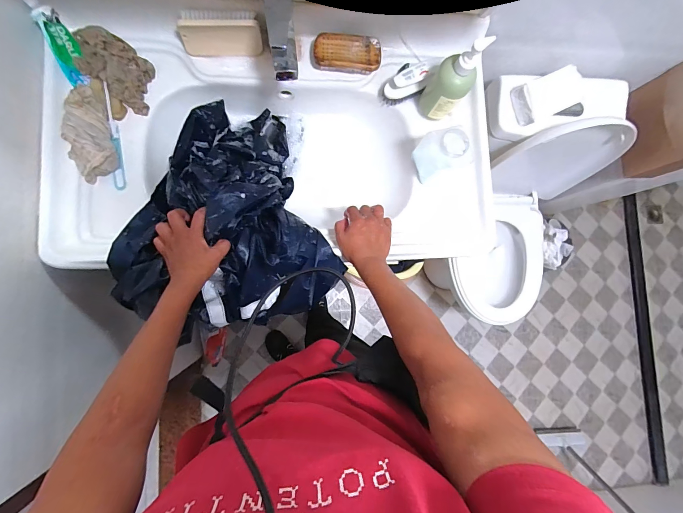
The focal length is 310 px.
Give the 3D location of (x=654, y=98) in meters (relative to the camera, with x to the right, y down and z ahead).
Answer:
(0.807, -0.408, 0.810)

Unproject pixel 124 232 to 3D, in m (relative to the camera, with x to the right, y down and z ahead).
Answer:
(-0.374, -0.042, 0.540)

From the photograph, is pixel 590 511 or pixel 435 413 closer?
pixel 590 511

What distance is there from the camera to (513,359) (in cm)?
151.3

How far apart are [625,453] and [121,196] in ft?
7.72

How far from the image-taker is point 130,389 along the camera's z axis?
33.8 centimetres

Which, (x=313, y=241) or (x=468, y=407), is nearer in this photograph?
(x=468, y=407)

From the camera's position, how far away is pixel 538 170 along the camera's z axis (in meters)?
1.00

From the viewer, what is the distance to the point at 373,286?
493 mm

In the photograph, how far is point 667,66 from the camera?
2.554 ft

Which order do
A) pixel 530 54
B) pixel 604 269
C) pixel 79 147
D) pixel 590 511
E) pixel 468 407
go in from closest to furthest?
1. pixel 590 511
2. pixel 468 407
3. pixel 79 147
4. pixel 530 54
5. pixel 604 269

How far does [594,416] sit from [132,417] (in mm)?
2035

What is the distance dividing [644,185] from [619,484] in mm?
1436

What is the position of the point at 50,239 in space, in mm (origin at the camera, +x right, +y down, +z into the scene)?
(-487, -29, 526)

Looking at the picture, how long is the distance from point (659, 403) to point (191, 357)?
2.27 meters

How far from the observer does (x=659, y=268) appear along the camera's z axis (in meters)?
1.65

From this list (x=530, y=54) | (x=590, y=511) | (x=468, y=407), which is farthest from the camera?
(x=530, y=54)

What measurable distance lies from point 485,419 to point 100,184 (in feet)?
2.30

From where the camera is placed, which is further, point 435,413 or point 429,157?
point 429,157

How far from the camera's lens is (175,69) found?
62.5 cm

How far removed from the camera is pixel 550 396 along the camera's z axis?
1558 millimetres

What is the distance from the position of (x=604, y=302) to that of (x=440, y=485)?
185.5 cm

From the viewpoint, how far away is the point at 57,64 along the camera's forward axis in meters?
0.56
